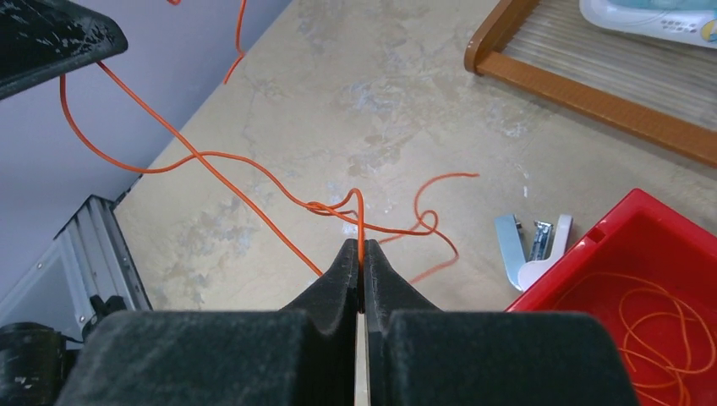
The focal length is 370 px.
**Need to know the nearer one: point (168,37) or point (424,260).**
I'd say point (424,260).

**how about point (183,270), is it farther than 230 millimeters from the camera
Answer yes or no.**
yes

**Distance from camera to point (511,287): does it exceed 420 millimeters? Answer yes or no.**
no

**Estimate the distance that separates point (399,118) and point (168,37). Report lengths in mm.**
I'd say 355 millimeters.

